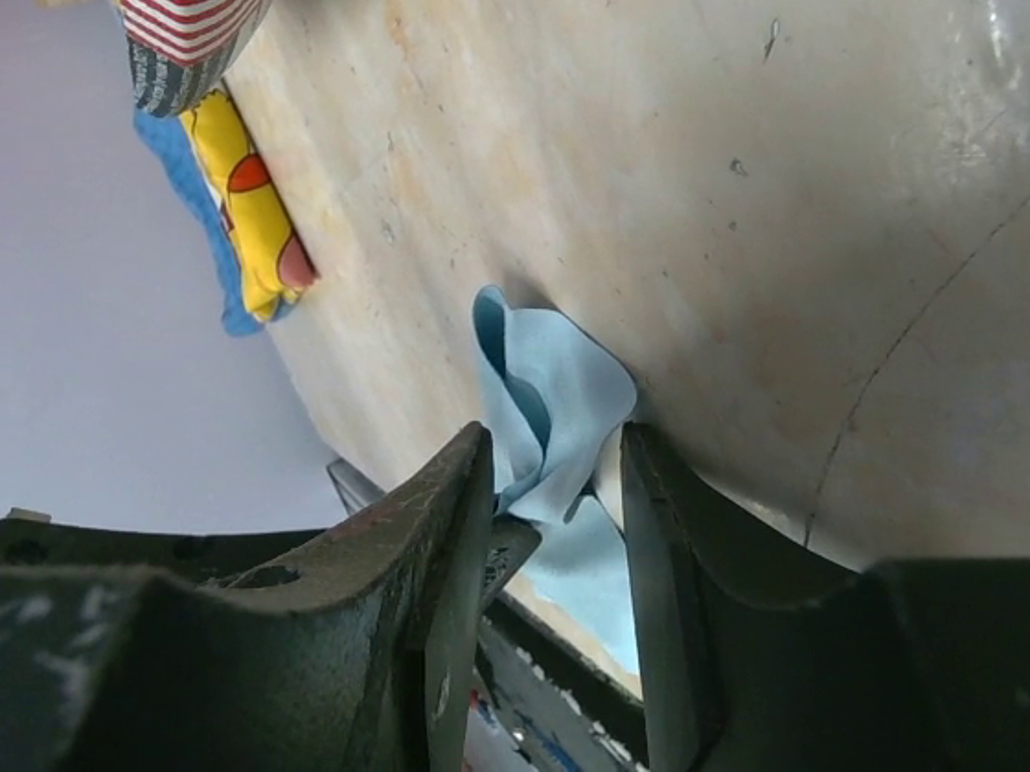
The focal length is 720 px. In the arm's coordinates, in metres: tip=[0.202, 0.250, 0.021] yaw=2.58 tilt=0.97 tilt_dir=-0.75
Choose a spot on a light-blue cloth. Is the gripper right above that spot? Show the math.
Light-blue cloth: at (556, 394)
Going straight down, the gripper lands at: (596, 416)
Gap right in the image: about -0.012 m
Gap up in the image: about -0.003 m
Image right, in the arm's axes = (cos(yaw), sin(yaw)) = (cos(2.58), sin(2.58)) = (-0.846, 0.533)
Image up, in the arm's axes = (-sin(yaw), cos(yaw)) = (-0.533, -0.846)
Move = gap right * image right + gap up * image up = -0.012 * (-0.846, 0.533) + (-0.003) * (-0.533, -0.846) = (0.012, -0.004) m
New position = tip + move = (0.202, 0.250) + (0.012, -0.004) = (0.214, 0.246) m
Length of the move = sqrt(0.012^2 + (-0.004)^2) = 0.013 m
Lined up (within 0.02 m)? 0.013 < 0.02, so yes
